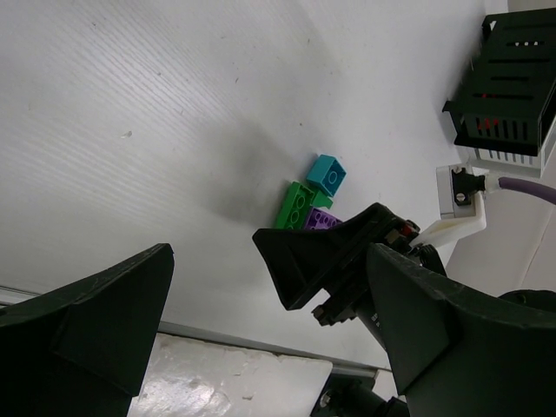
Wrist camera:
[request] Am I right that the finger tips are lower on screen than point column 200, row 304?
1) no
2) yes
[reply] 1
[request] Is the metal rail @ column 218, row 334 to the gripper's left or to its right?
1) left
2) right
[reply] 1
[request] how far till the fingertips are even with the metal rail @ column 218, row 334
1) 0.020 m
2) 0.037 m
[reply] 2
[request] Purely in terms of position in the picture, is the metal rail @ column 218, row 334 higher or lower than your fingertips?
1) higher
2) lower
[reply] 2
